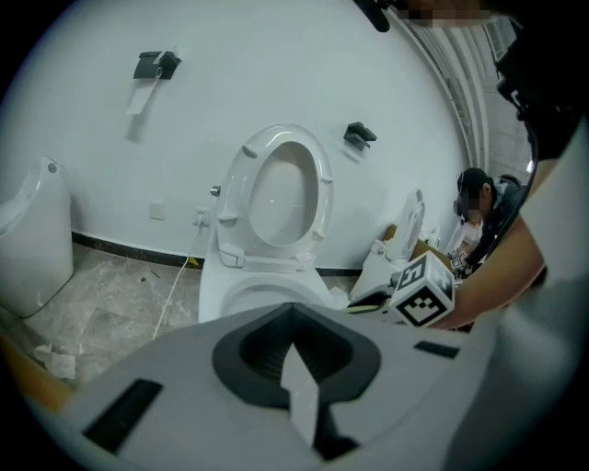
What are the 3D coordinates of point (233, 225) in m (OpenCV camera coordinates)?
(-0.161, -0.024, 0.355)

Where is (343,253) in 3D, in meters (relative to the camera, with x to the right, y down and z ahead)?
(0.440, 0.164, 1.173)

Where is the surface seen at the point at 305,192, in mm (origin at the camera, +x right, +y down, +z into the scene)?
(39, -142, 456)

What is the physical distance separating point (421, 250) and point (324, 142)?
1135 millimetres

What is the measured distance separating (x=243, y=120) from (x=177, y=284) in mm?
914

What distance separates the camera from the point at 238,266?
0.376 meters

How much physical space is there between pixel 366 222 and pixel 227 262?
1099 millimetres

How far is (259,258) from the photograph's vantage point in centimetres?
40.3

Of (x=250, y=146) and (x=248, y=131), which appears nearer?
(x=250, y=146)

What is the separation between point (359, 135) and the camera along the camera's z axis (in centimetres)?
69.4

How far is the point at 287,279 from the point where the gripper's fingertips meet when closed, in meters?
0.333

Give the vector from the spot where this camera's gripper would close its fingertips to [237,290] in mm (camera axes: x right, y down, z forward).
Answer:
(-157, 96, 235)

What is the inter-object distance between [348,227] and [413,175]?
3.007ft

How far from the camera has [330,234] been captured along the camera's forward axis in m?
1.019

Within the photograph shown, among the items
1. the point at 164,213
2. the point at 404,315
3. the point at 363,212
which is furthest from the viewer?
the point at 363,212

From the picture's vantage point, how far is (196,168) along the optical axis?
21.55 inches

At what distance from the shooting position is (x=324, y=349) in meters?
0.063

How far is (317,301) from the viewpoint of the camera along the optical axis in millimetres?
391

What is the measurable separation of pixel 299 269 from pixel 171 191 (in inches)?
28.12

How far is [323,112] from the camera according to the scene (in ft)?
1.986

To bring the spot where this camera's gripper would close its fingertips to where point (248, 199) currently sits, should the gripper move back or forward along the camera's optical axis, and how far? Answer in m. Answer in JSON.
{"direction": "forward", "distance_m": 0.233}

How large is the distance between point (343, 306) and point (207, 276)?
0.876 meters

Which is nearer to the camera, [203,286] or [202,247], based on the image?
[203,286]

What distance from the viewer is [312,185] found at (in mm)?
436

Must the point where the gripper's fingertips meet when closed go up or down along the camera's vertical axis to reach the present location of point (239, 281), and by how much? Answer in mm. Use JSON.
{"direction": "down", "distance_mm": 74}

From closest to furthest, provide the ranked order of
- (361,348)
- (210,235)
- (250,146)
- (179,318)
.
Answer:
(361,348) → (250,146) → (210,235) → (179,318)

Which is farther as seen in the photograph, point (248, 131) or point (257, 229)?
point (248, 131)
